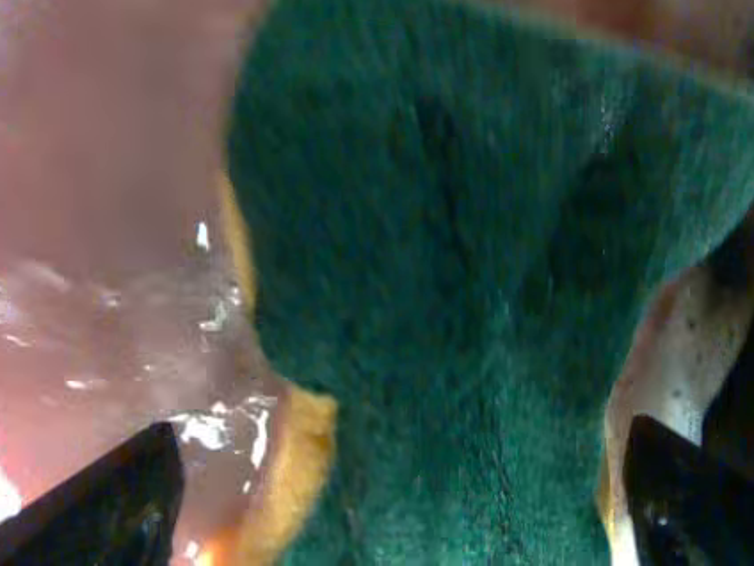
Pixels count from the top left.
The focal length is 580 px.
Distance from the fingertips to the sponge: forty-nine millimetres.
